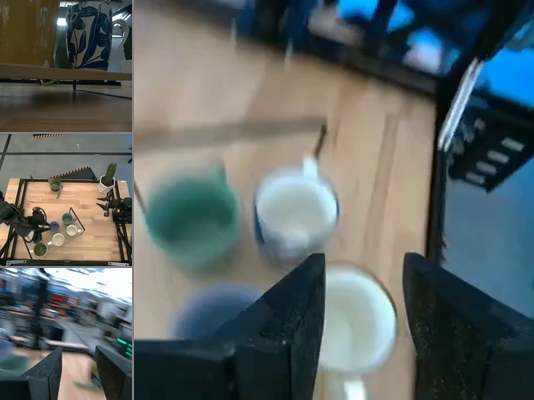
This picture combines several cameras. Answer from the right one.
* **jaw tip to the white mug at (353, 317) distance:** 34.2 centimeters
